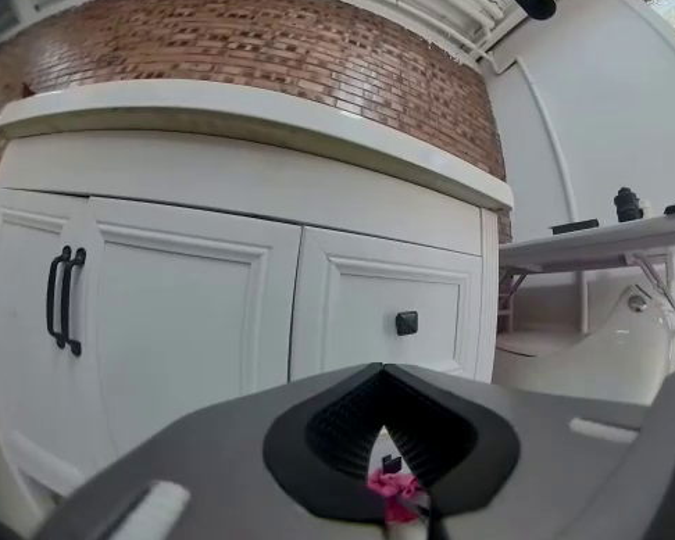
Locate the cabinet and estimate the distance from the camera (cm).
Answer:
(181, 311), 20.4 cm

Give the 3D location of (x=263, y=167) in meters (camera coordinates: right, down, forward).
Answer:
(-0.090, -0.119, 0.231)

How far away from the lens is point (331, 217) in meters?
0.247

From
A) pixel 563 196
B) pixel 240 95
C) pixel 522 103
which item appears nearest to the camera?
pixel 240 95

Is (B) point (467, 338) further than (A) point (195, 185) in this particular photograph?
Yes

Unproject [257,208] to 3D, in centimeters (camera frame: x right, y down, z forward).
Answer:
(-9.0, -6.7, 22.7)

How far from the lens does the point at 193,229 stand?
0.209m

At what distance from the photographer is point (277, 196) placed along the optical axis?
0.233 m

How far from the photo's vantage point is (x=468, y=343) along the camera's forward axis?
0.285 metres

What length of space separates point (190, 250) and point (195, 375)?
0.134 m

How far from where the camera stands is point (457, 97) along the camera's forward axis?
3.068 ft

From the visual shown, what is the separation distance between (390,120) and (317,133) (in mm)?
835

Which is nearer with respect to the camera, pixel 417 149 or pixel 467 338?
pixel 417 149

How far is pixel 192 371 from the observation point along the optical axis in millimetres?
202

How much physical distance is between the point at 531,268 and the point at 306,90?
3.877 feet

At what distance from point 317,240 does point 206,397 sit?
21.9 centimetres

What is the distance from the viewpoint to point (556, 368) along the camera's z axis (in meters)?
0.364

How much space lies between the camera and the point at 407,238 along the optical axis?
270 mm
